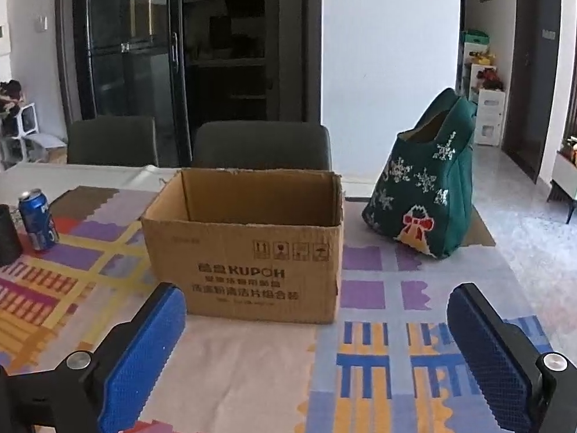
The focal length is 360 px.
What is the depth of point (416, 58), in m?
1.43
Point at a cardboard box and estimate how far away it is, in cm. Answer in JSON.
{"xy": [248, 248], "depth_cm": 37.7}
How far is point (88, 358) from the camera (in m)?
0.07
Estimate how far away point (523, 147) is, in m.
3.15
